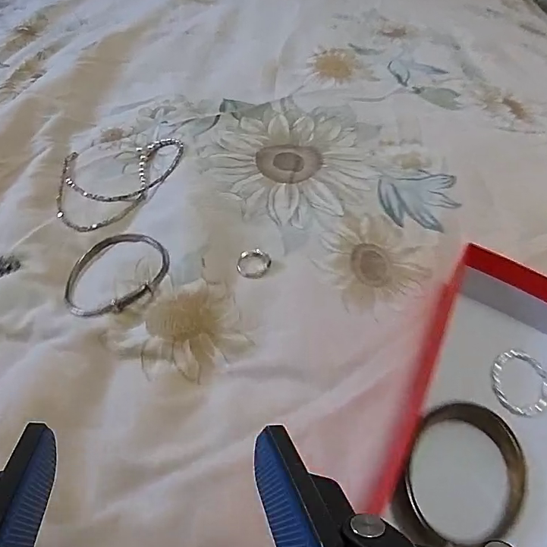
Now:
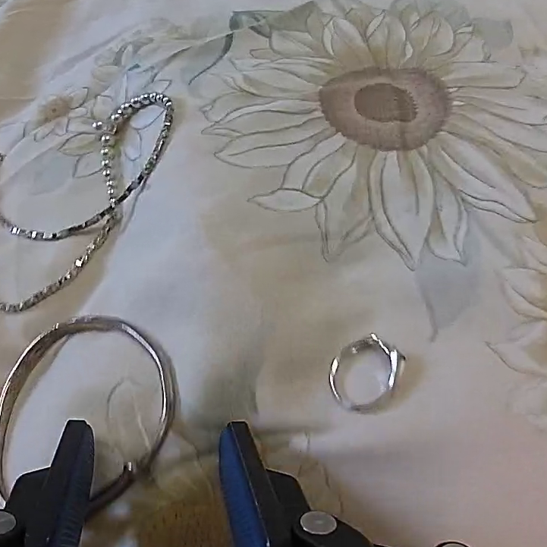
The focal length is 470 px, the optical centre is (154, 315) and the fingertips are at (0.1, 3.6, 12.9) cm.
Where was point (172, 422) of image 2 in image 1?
[165, 272]
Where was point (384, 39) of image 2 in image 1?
[300, 130]
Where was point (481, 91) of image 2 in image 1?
[340, 161]
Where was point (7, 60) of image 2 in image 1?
[78, 95]
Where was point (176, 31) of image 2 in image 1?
[189, 105]
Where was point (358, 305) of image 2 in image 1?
[253, 239]
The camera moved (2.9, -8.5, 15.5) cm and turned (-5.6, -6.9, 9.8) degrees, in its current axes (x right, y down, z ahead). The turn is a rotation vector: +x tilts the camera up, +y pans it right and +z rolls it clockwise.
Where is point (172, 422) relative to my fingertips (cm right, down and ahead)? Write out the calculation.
In image 1: (165, 272)
Lens distortion: small
Without the rotation = (165, 272) rotated by (5.6, 6.9, -9.8) degrees = (211, 218)
Disparity in y = 218 − 422 = -204 px
Pixels from centre = 218 − 315 = -97 px
Depth = (focal length × move down − pixels from centre × move ahead) ÷ disparity = (470 × (-8.5) − (-97) × 15.5) ÷ (-204) = (-3995 − (-1503.5)) ÷ (-204) = -2491.5 ÷ (-204) = 12.2 cm
Right of the camera = (x − centre x) × depth ÷ focal length = (172 − 154) × 12.2 ÷ 470 = 0.5 cm
Down from the camera = (y − centre y) × depth ÷ focal length = (422 − 315) × 12.2 ÷ 470 = 2.8 cm
Offset = (right, down, depth) − fingertips = (0.5, 2.8, 12.2) − (0.1, 3.6, 12.9) = (0.4, -0.8, -0.7) cm
Is that point where the fingertips would close? yes
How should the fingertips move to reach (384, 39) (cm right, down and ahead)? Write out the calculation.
In image 1: (300, 130)
Lens distortion: too large to triangulate
Depth ≈ 15.8 cm
Right of the camera ≈ 9.9 cm
Down from the camera ≈ -11.8 cm
Offset = (right, down, depth) − fingertips = (9.9, -11.8, 15.8) − (0.1, 3.6, 12.9) = (9.8, -15.4, 2.9) cm
Is that point where the fingertips would close? no
